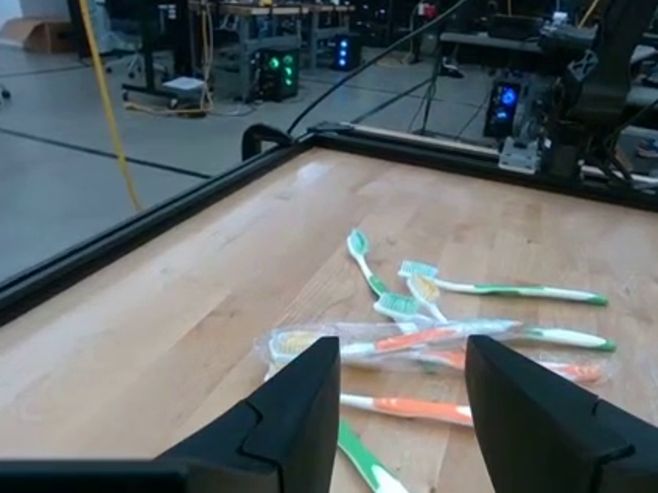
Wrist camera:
Euclidean distance to the toothbrush near <414, 268> from fingertips: 0.327 m
